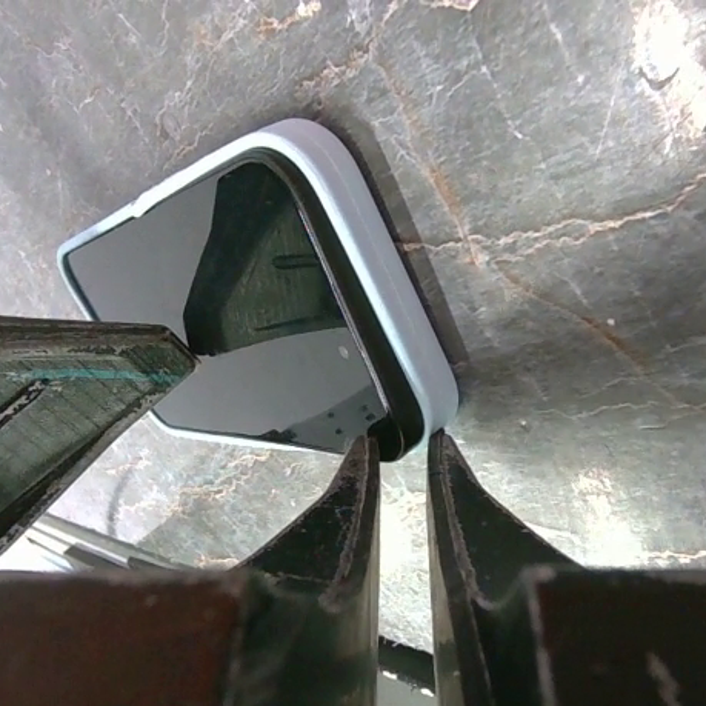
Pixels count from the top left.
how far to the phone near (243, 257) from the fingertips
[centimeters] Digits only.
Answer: 5.9
